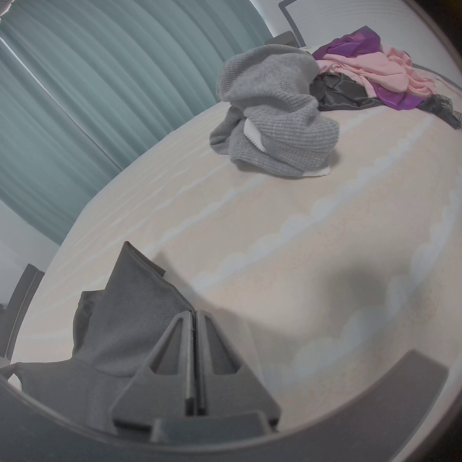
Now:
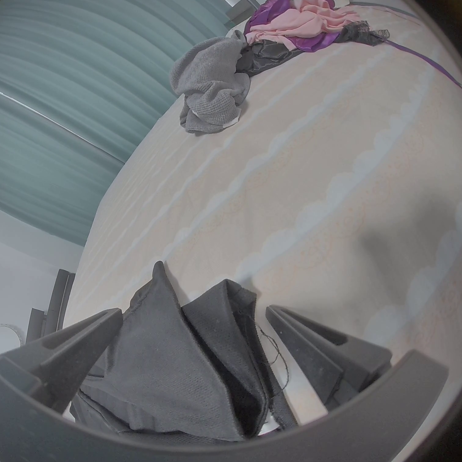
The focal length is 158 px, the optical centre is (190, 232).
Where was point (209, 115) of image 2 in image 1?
[295, 149]
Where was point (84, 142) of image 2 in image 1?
[85, 136]
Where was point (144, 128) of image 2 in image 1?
[152, 139]
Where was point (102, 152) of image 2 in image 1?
[102, 152]
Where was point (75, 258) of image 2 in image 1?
[48, 255]
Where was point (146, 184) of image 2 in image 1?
[145, 215]
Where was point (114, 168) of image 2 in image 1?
[111, 171]
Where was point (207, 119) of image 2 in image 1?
[282, 154]
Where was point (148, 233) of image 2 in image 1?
hidden
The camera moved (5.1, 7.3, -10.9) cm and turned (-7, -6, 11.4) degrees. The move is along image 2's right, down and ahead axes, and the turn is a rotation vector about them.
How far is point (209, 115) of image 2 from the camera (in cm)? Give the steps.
In image 1: (295, 149)
Lens distortion: too large to triangulate
Depth by eye ≈ 19.7 cm
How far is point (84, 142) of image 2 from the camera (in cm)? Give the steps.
In image 1: (85, 136)
Lens distortion: too large to triangulate
Depth by eye ≈ 122.9 cm
